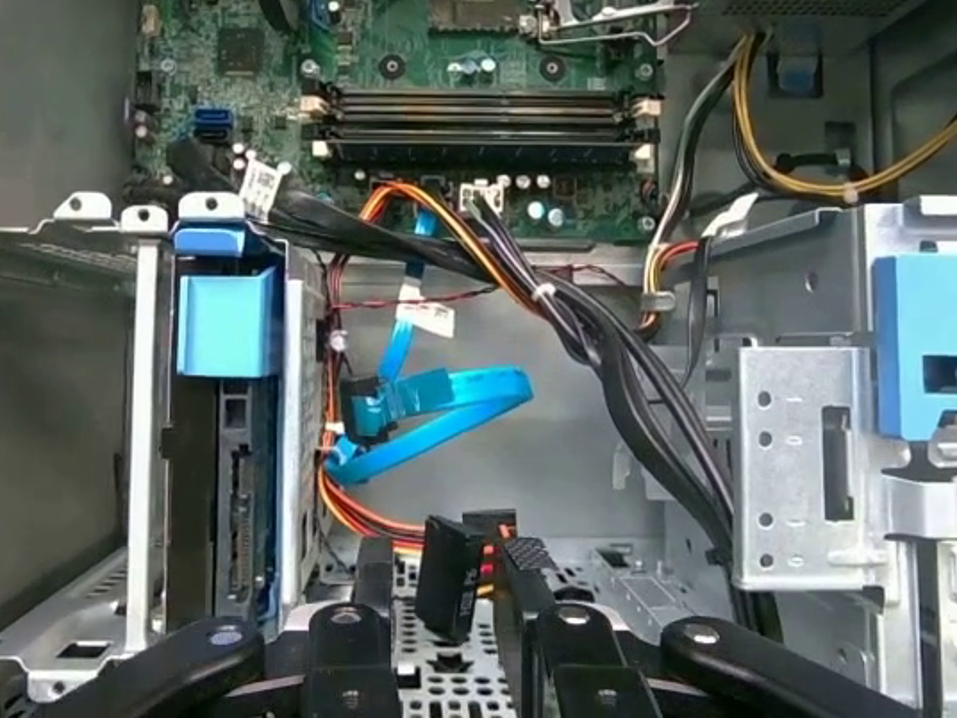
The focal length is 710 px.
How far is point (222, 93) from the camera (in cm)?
33.0
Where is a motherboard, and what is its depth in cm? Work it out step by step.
Position in the image: (352, 20)
Edges: (142, 50), (658, 56)
Span in the image = √((658 − 142)² + (56 − 50)²) = 516 px
True span ≈ 24.2 cm
Depth = focal length × true span / span in the image = 710 × 24.2 / 516 = 33.3 cm
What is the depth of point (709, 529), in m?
0.21
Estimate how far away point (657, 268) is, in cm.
30.3
